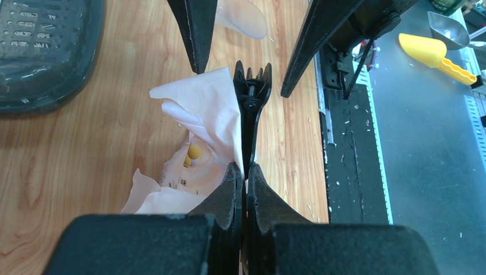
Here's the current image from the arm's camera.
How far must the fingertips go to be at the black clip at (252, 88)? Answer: Roughly 2.0 in.
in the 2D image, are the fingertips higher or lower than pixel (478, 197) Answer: Higher.
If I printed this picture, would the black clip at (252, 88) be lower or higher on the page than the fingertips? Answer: Higher.
